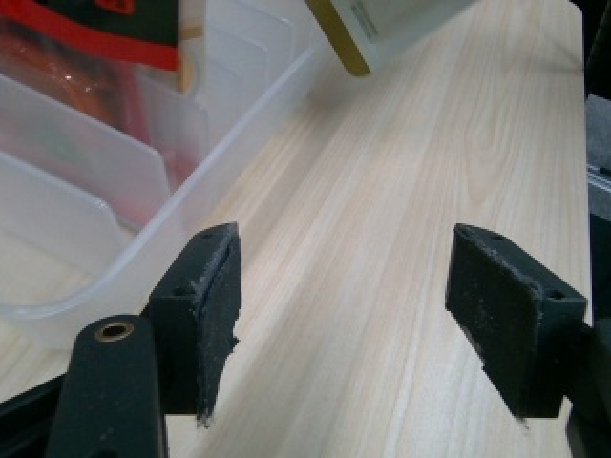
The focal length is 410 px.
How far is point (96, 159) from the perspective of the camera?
0.152 meters

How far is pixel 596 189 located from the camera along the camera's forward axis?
1224mm

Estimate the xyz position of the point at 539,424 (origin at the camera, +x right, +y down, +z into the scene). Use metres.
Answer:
(0.097, 0.081, 0.170)

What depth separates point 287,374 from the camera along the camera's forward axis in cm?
16.4

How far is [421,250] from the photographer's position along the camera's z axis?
211 millimetres

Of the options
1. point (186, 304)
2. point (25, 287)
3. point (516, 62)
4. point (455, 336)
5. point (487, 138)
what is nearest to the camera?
point (186, 304)

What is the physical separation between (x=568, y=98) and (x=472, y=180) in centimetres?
15.1

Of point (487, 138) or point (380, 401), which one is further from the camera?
point (487, 138)

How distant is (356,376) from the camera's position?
0.168m

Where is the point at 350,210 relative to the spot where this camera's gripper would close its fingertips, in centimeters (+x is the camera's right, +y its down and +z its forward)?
(1.2, -1.6, 10.5)

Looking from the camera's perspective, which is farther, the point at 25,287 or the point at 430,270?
the point at 430,270

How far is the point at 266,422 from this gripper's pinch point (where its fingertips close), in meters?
0.081

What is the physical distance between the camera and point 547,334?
0.070 meters

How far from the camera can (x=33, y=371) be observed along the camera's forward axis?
14.9 centimetres

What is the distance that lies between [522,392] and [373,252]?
132 mm

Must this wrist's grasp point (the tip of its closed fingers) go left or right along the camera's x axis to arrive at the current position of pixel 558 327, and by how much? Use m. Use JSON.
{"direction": "right", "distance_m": 0.032}

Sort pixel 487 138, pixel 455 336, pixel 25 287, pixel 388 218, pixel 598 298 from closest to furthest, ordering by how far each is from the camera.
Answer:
1. pixel 25 287
2. pixel 455 336
3. pixel 388 218
4. pixel 487 138
5. pixel 598 298

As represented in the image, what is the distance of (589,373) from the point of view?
66 mm

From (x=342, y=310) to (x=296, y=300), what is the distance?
0.021 meters

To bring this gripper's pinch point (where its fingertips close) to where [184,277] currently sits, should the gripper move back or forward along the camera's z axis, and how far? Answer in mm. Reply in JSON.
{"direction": "back", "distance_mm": 37}

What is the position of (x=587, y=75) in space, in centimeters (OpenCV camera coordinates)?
(24.7, -13.5, 35.8)

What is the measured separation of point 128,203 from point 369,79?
0.196m

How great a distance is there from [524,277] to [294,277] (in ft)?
0.406

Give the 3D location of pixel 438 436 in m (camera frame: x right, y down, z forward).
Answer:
(0.052, 0.081, 0.160)

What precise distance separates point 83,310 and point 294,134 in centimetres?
15.9

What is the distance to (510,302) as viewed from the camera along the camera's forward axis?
0.253ft

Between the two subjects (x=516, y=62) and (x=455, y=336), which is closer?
(x=455, y=336)
